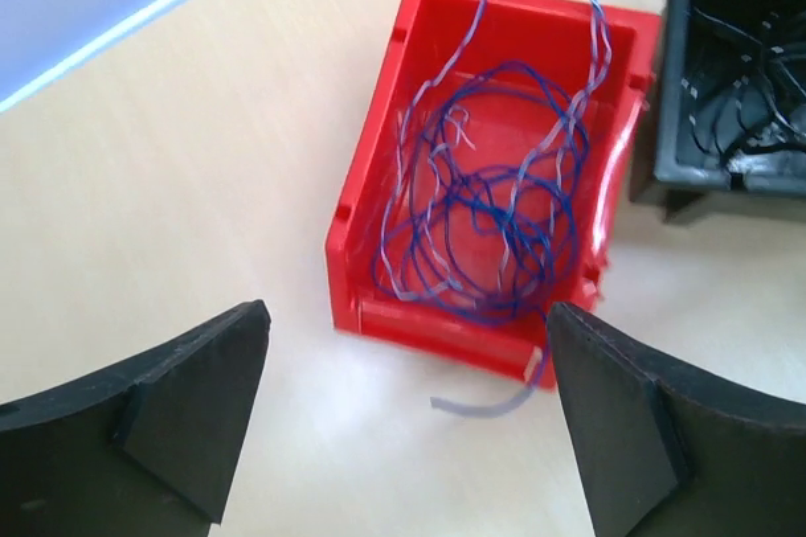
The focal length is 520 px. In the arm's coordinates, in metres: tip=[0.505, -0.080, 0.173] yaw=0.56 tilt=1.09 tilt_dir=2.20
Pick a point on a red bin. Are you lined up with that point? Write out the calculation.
Red bin: pixel (360, 216)
Spot straight below the gripper: (445, 331)
Offset right in the image ≈ -0.038 m
Offset up in the image ≈ 0.054 m
Image right, in the arm's axes = (cos(yaw), sin(yaw)) = (cos(0.56), sin(0.56)) = (0.847, 0.531)
Image up, in the arm's axes = (-sin(yaw), cos(yaw)) = (-0.531, 0.847)
Move = offset right * image right + offset up * image up = -0.038 * (0.847, 0.531) + 0.054 * (-0.531, 0.847) = (-0.061, 0.026) m
Target = tip + move = (0.505, -0.080) + (-0.061, 0.026) = (0.444, -0.054) m
Distance to move = sqrt((-0.061)^2 + 0.026^2) = 0.066 m
Lined up (within 0.02 m)? 0.066 >= 0.02, so no
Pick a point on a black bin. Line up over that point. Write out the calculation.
Black bin: pixel (659, 103)
Spot straight below the gripper: (445, 331)
Offset right in the image ≈ 0.101 m
Offset up in the image ≈ 0.099 m
Image right, in the arm's axes = (cos(yaw), sin(yaw)) = (cos(0.56), sin(0.56)) = (0.847, 0.531)
Image up, in the arm's axes = (-sin(yaw), cos(yaw)) = (-0.531, 0.847)
Move = offset right * image right + offset up * image up = 0.101 * (0.847, 0.531) + 0.099 * (-0.531, 0.847) = (0.033, 0.137) m
Target = tip + move = (0.505, -0.080) + (0.033, 0.137) = (0.538, 0.057) m
Distance to move = sqrt(0.033^2 + 0.137^2) = 0.141 m
Lined up already (within 0.02 m)? 0.141 >= 0.02, so no
